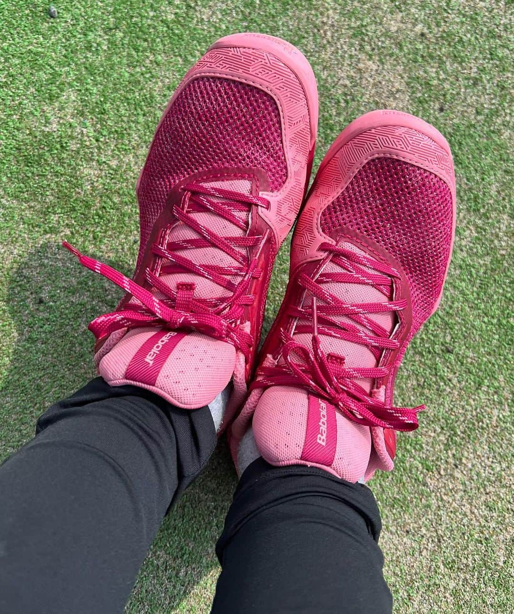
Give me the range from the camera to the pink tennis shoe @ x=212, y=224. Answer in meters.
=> 0.385 meters.
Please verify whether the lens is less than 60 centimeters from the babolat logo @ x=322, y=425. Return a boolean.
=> True
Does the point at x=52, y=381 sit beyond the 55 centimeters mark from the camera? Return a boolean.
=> False
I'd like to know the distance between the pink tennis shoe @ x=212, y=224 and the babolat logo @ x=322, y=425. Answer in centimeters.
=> 14.0 centimeters.
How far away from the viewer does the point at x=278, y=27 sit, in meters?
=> 0.452 meters.
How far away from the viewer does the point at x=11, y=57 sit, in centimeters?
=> 44.0 centimeters.
